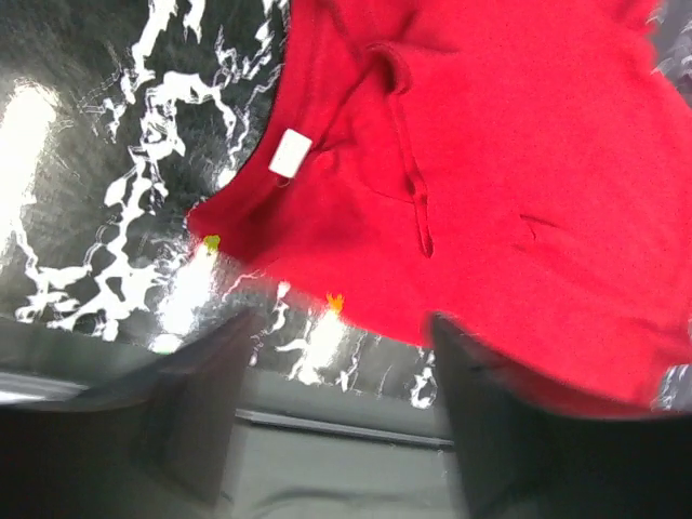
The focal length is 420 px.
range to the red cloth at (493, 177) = 13 inches
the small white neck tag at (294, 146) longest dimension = 1 inch
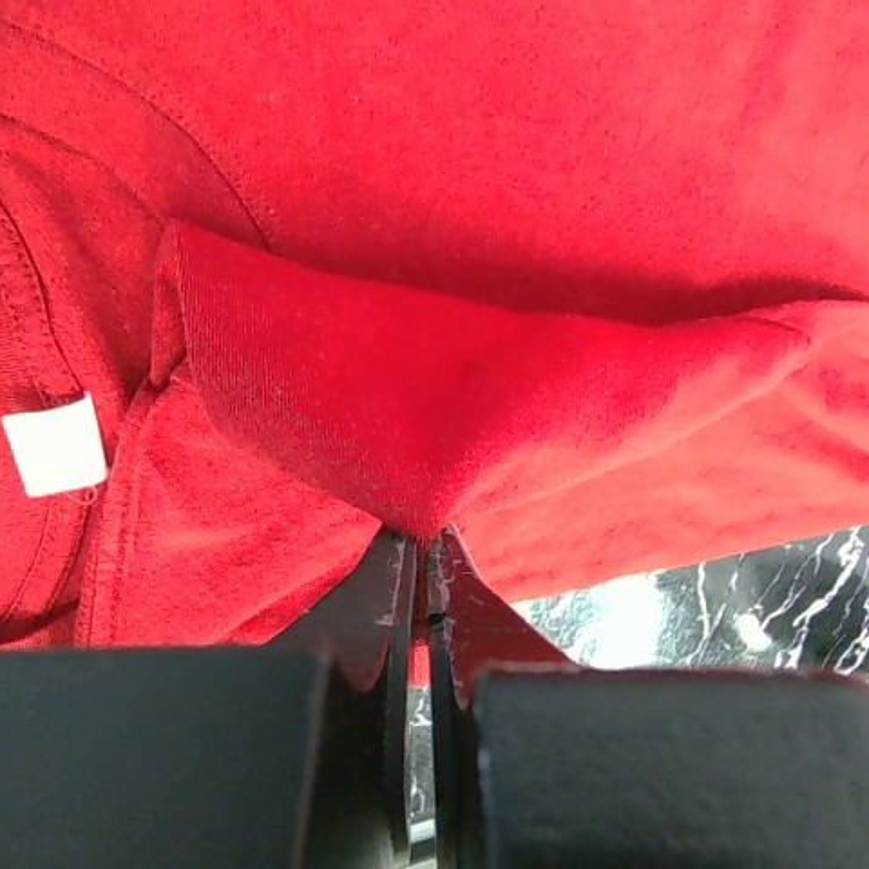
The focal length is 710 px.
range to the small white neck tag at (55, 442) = 7 inches
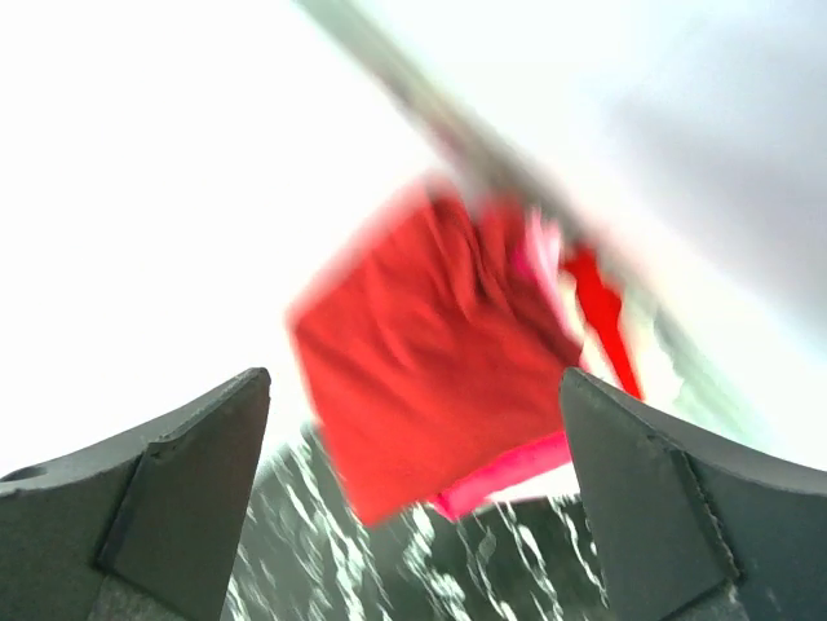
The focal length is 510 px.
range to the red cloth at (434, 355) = 16 inches
